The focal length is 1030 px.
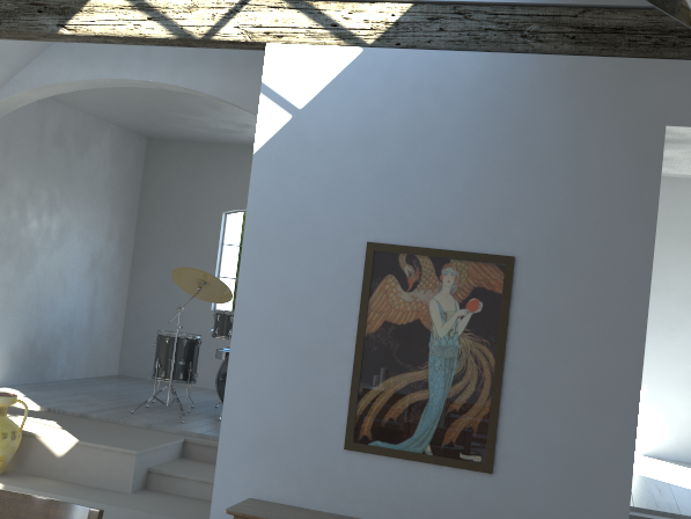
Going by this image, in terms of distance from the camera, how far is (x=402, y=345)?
5155 millimetres

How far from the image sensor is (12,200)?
9849mm

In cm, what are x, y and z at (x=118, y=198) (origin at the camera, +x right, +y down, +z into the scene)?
(-269, -72, 1203)

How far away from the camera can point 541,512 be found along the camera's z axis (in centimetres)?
495

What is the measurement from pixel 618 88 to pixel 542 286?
1.01 metres

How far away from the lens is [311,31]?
17.7ft

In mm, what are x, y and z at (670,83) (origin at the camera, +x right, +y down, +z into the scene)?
(1531, -829, 4929)

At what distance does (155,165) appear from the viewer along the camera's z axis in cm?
1255

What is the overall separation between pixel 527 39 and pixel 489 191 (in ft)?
2.55

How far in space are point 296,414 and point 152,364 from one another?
7.45m

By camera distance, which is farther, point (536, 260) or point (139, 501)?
point (139, 501)

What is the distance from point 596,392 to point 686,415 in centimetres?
651

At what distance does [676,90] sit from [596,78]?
0.37 metres

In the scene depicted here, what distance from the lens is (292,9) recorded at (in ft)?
17.8

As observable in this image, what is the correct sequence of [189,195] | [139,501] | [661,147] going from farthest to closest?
1. [189,195]
2. [139,501]
3. [661,147]

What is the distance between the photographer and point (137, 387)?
11.4 metres

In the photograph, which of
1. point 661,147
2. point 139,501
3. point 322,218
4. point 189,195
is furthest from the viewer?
point 189,195

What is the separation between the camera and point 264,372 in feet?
17.5

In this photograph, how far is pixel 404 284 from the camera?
204 inches

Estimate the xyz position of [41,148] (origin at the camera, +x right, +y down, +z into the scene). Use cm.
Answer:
(-310, -113, 1026)

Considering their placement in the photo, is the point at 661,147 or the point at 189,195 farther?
the point at 189,195

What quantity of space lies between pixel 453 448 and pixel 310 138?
172 cm
